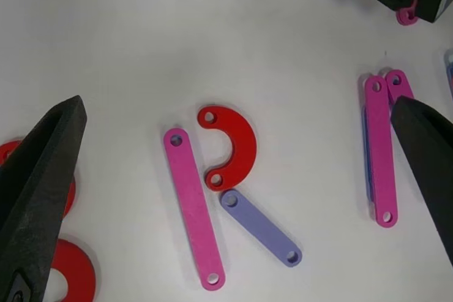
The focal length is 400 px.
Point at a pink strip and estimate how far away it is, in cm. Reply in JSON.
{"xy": [180, 158], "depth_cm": 30.6}
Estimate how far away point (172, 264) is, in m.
0.32
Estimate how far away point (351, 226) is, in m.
0.34
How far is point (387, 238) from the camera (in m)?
0.35
